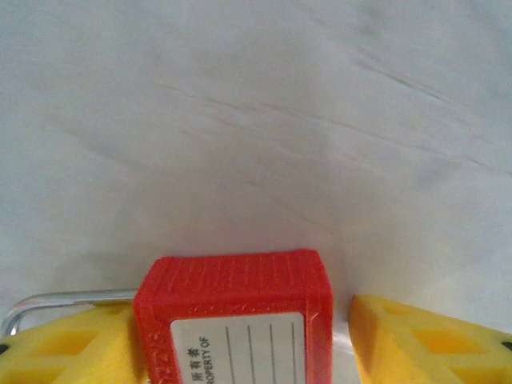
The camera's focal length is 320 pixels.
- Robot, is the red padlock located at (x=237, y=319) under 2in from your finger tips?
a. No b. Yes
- b
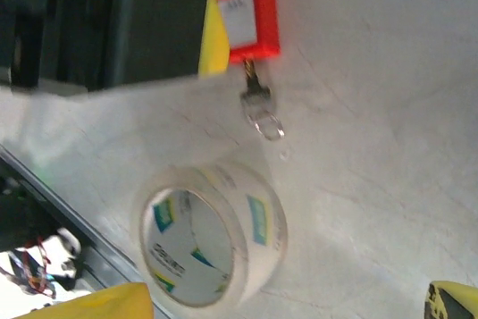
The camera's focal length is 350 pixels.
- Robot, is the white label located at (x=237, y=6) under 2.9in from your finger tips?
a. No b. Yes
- a
